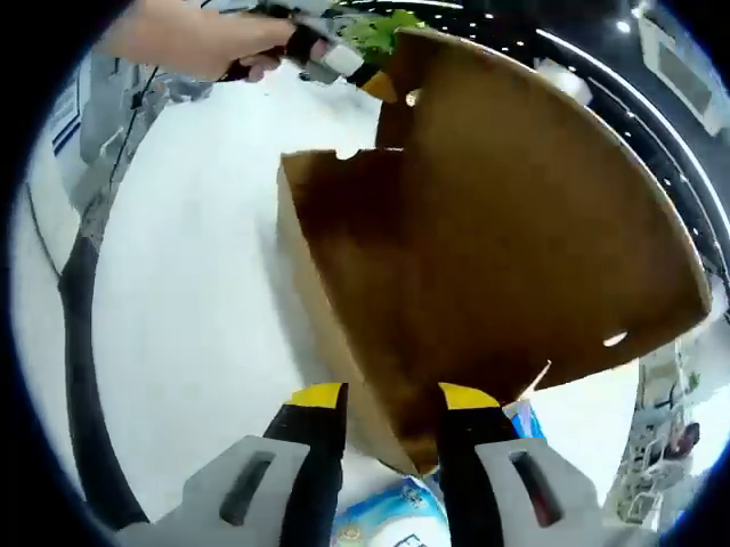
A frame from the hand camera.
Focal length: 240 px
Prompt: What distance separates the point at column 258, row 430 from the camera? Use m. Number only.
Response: 0.150

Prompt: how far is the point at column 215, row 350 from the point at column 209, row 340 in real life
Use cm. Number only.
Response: 1.2

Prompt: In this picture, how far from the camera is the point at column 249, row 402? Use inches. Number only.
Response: 6.3

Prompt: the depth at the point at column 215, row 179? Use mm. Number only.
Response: 273

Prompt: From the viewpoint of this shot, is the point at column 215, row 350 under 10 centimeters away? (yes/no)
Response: no

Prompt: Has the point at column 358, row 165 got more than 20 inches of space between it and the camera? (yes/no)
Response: no

